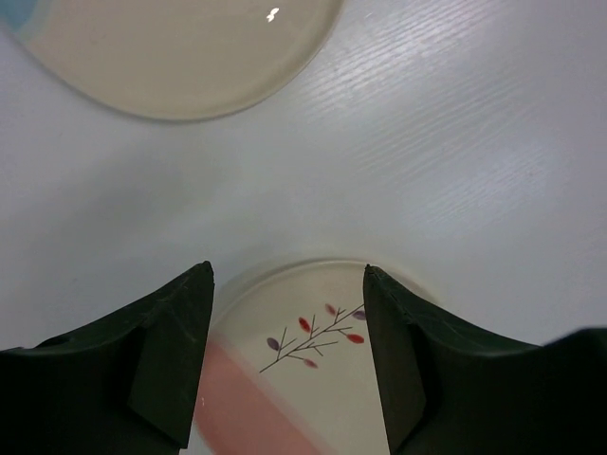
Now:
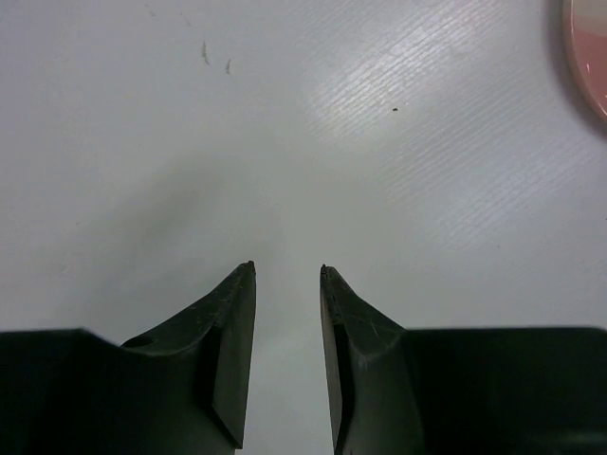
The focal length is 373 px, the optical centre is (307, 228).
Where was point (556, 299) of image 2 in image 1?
[578, 237]
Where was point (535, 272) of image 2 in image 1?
[563, 206]
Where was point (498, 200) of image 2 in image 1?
[541, 123]
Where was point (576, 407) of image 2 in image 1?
on the gripper
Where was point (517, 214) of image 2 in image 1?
[556, 141]
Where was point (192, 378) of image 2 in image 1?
on the gripper
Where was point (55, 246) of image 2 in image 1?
[53, 105]
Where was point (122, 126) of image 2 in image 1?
out of view
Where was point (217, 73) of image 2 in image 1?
out of view
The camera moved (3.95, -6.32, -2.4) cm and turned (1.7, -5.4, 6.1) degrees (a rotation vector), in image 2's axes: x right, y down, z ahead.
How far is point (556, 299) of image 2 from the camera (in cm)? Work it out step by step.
Same point in image 1: (578, 237)
Lens distortion: small
Corrected for the turn = (578, 237) rotated by (-1.7, 5.4, -6.1) degrees = (636, 216)
Disparity in y = 216 - 299 = -83 px
Pixels from centre = 216 - 228 = -12 px
Depth = (focal length * move down - pixels from centre * move ahead) / disparity = (373 * (-6.32) - (-12) * (-2.4)) / (-83) = (-2357.36 - 28.8) / (-83) = -2386.16 / (-83) = 28.7 cm
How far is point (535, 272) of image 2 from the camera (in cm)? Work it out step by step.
Same point in image 1: (563, 206)
Lens distortion: small
Corrected for the turn = (563, 206) rotated by (-1.7, 5.4, -6.1) degrees = (614, 185)
Disparity in y = 185 - 272 = -87 px
Pixels from centre = 185 - 228 = -43 px
Depth = (focal length * move down - pixels from centre * move ahead) / disparity = (373 * (-6.32) - (-43) * (-2.4)) / (-87) = (-2357.36 - 103.2) / (-87) = -2460.56 / (-87) = 28.3 cm
